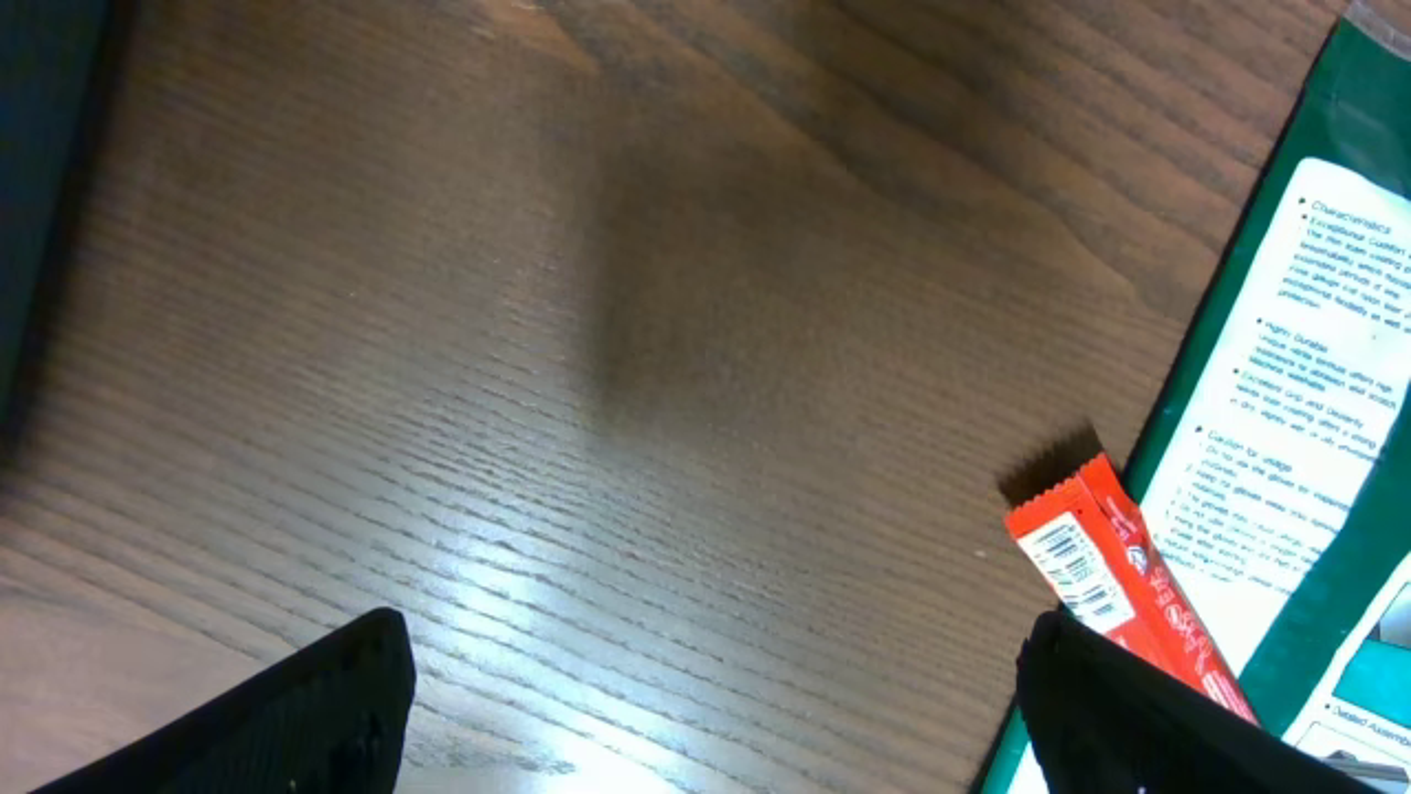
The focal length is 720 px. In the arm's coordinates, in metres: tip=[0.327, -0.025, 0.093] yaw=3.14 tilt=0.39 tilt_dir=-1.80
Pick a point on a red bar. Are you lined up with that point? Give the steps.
Red bar: pixel (1114, 585)
Going straight down, the gripper lands at: (674, 490)
Gap right in the image ≈ 0.115 m
Gap up in the image ≈ -0.022 m
Image right, in the arm's axes = (cos(yaw), sin(yaw)) = (cos(3.14), sin(3.14)) = (-1.000, 0.002)
Image up, in the arm's axes = (-sin(yaw), cos(yaw)) = (-0.002, -1.000)
Move = gap right × image right + gap up × image up = 0.115 × (-1.000, 0.002) + (-0.022) × (-0.002, -1.000) = (-0.115, 0.022) m
New position = tip + move = (0.327, -0.025) + (-0.115, 0.022) = (0.212, -0.003) m
Length of the move = √((-0.115)² + 0.022²) = 0.117 m
Lined up (within 0.02 m)? 0.117 ≥ 0.02, so no
